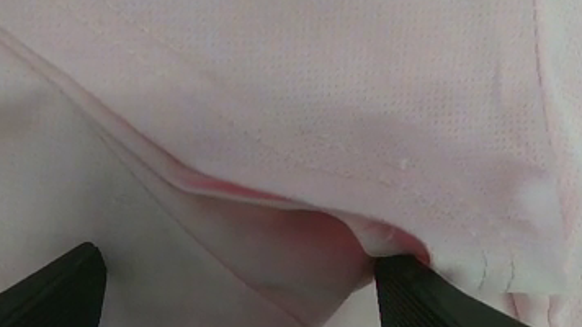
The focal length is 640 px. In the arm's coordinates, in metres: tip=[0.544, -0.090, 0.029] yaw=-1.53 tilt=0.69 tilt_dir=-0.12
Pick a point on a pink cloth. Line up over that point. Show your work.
Pink cloth: at (252, 36)
Where the gripper would land: (234, 255)
Offset right in the image ≈ 0.004 m
Offset up in the image ≈ 0.050 m
Image right, in the arm's axes = (cos(yaw), sin(yaw)) = (cos(-1.53), sin(-1.53)) = (0.041, -0.999)
Image up, in the arm's axes = (-sin(yaw), cos(yaw)) = (0.999, 0.041)
Move = offset right × image right + offset up × image up = 0.004 × (0.041, -0.999) + 0.050 × (0.999, 0.041) = (0.050, -0.002) m
New position = tip + move = (0.544, -0.090) + (0.050, -0.002) = (0.594, -0.092) m
Distance to move = √(0.050² + (-0.002)²) = 0.050 m
Lined up to begin with (within 0.02 m)? 0.050 ≥ 0.02, so no
